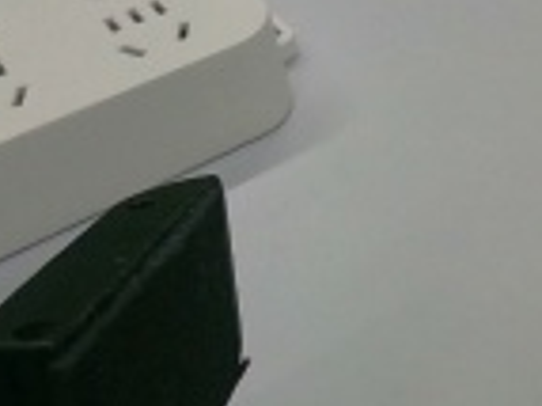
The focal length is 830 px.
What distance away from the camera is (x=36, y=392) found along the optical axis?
7.6cm

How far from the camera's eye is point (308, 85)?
0.853 feet

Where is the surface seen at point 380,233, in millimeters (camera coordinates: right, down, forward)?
(28, 8, 210)

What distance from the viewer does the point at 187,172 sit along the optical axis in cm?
23.5

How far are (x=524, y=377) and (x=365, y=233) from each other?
0.059 m

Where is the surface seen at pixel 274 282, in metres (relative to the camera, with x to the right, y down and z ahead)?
(0.001, 0.019, 0.204)

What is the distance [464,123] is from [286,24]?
73mm

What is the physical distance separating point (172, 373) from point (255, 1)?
159 millimetres

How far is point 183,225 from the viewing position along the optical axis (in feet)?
0.323

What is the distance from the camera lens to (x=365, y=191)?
22.1 cm

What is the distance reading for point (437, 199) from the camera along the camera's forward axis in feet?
0.703

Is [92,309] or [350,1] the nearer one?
[92,309]

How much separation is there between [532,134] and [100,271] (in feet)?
0.546

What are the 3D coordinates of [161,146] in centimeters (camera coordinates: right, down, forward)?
(-2.6, -1.4, 22.5)

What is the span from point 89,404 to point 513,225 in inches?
5.76

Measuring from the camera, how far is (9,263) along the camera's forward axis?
0.732 feet

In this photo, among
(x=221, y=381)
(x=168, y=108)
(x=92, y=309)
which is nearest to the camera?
(x=92, y=309)

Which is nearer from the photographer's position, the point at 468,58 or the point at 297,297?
the point at 297,297

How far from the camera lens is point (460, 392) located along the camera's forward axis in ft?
0.561

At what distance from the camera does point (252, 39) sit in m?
0.223

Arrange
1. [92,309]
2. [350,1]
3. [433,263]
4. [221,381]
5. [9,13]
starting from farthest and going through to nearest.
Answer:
[350,1]
[9,13]
[433,263]
[221,381]
[92,309]

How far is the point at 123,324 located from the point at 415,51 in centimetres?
19.9

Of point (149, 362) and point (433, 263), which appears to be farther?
point (433, 263)
